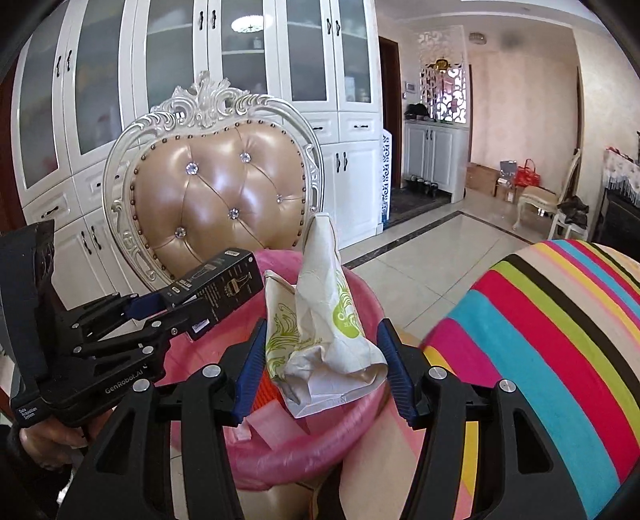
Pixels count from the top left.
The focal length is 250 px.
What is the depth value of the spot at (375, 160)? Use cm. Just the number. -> 171.4
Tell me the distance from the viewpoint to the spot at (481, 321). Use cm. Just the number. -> 22.9
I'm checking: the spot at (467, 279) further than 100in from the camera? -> Nope
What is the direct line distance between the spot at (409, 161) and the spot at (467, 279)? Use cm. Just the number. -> 212.9
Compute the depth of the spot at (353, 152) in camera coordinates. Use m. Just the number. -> 1.558
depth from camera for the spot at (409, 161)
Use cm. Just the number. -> 300.4
